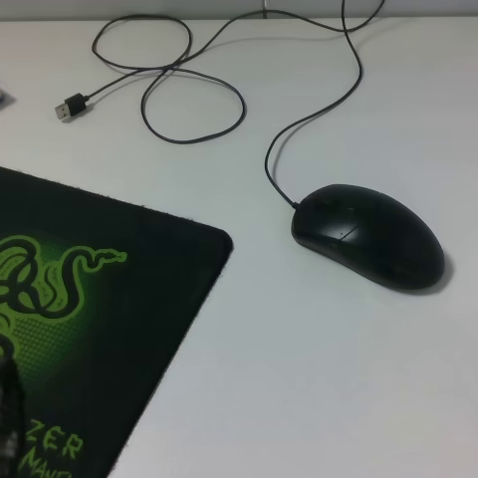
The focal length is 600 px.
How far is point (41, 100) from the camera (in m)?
0.596
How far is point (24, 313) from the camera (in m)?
0.437
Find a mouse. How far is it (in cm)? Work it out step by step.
Pixel: (354, 224)
Edge pixels: (304, 199), (443, 271)
Apparent size = sqrt((443 - 304)^2 + (271 - 199)^2) = 157 px
Actual size ≈ 11.0 cm
Depth = focal length * actual size / apparent size = 600 * 11.0 / 157 = 42.0 cm
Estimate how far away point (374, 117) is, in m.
0.535
